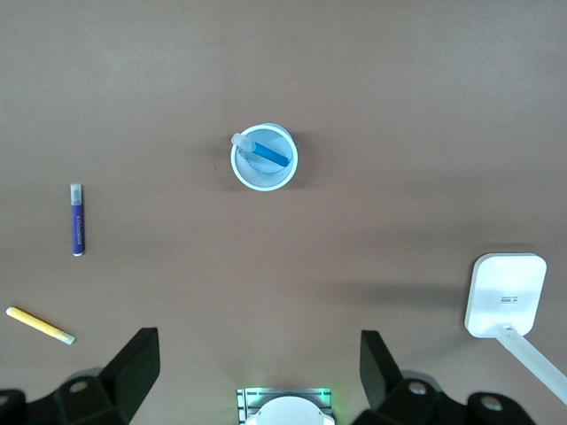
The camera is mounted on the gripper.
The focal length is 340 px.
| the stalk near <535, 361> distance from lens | 528 mm |
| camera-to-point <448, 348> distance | 664 mm |
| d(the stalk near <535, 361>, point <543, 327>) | 156 mm |
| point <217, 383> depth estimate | 703 mm |
